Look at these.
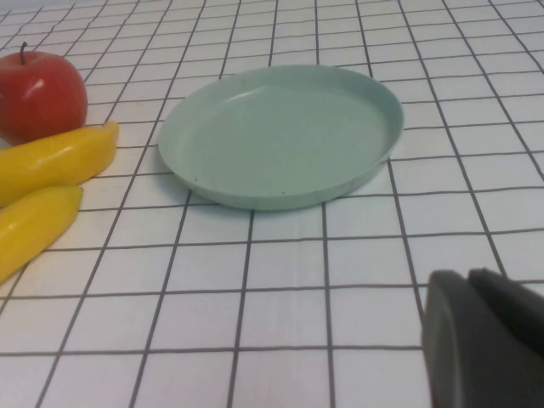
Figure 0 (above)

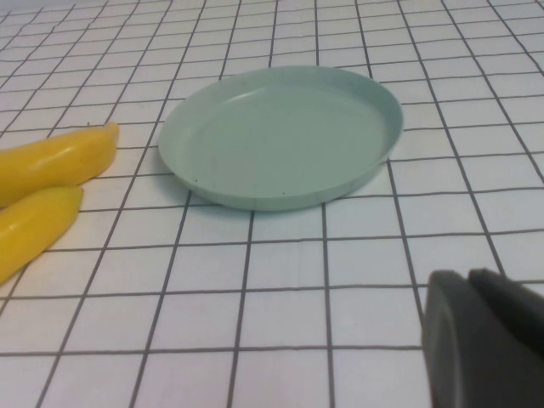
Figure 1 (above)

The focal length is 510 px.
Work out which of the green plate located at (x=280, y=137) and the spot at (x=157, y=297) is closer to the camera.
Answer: The spot at (x=157, y=297)
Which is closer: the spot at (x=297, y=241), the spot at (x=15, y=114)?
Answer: The spot at (x=297, y=241)
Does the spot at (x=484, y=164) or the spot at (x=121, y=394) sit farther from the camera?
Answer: The spot at (x=484, y=164)
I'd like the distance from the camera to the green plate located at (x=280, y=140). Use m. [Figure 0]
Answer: 0.420 m
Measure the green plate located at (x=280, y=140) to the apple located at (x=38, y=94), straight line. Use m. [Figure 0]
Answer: 0.196 m
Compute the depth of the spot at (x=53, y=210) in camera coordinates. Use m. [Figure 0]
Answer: 0.348 m
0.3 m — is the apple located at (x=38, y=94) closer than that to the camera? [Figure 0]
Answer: No
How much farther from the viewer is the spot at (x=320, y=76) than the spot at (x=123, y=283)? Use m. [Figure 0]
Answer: 0.155 m
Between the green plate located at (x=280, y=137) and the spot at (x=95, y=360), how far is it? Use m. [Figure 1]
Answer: 0.228 m
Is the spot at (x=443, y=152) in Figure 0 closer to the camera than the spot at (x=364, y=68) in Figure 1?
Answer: Yes
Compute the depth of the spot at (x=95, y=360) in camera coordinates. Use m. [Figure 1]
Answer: 0.281 m
